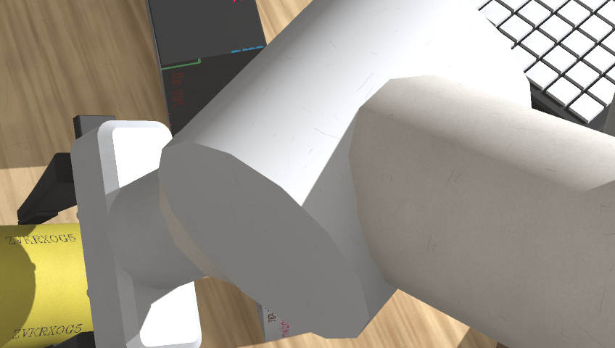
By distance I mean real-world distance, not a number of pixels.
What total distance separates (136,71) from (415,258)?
1.799 feet

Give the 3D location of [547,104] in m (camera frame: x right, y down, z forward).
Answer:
(0.157, -0.046, 0.868)

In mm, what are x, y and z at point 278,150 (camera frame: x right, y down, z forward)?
(-9, -7, 399)

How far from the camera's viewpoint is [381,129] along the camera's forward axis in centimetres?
39.9

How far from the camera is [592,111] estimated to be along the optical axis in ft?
2.823

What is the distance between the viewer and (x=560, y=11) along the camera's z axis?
2.978 ft

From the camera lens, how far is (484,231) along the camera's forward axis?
14.19 inches

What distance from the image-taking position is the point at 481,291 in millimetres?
365

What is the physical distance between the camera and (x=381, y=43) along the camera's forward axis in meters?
0.422

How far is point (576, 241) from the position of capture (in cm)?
33.9

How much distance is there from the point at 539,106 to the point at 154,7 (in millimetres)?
258

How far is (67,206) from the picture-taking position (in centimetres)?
63.1

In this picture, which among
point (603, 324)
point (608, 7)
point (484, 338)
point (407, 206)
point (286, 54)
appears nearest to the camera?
point (603, 324)

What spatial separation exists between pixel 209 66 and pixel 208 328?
0.512 feet

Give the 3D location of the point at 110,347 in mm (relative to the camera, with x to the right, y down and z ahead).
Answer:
(-81, 71, 547)

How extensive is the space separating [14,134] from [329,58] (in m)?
0.498

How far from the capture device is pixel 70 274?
2.037 feet

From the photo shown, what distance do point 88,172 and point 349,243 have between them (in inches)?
7.66

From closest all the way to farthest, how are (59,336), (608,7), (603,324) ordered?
1. (603,324)
2. (59,336)
3. (608,7)

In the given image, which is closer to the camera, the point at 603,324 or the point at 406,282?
the point at 603,324

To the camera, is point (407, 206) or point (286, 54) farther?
point (286, 54)

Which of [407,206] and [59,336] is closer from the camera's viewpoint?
[407,206]

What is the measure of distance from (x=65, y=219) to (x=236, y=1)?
0.174m
